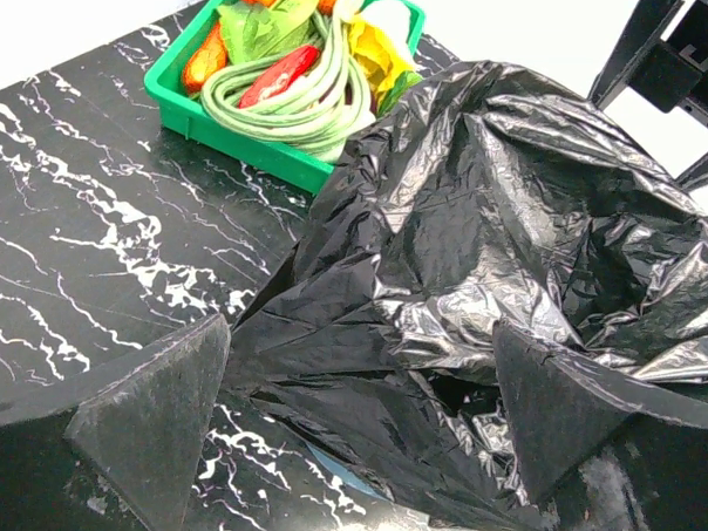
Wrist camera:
The distance from the camera to the spot at pixel (652, 42) minus the distance to the spot at pixel (480, 414) comes out to 10.9cm.
The distance from the camera to the spot at pixel (334, 110) minus the distance to the spot at pixel (532, 213) comes out to 19.1cm.
The distance from the camera to the spot at pixel (201, 468) minus the distance to the spot at pixel (659, 379) comes out to 15.6cm.
Along the camera's viewing axis, the spot at pixel (181, 426) is 10.9cm out.
The straight-line distance between the spot at pixel (480, 414) and the spot at pixel (659, 379) is 10.1cm.
